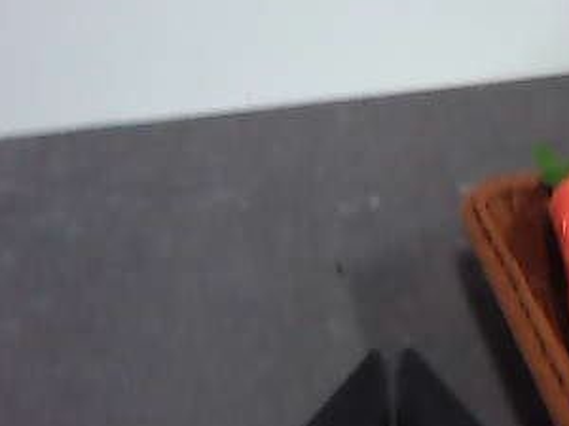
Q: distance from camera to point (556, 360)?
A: About 320 millimeters.
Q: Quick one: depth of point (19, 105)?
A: About 751 millimeters.
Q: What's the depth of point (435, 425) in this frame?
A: About 97 millimeters.
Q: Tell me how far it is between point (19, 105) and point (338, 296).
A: About 385 millimeters.
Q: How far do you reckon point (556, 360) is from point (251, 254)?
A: About 259 millimeters.
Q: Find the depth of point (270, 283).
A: About 514 millimeters.
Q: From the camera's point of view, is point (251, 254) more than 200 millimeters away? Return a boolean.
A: True
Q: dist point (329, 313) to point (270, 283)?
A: About 50 millimeters.
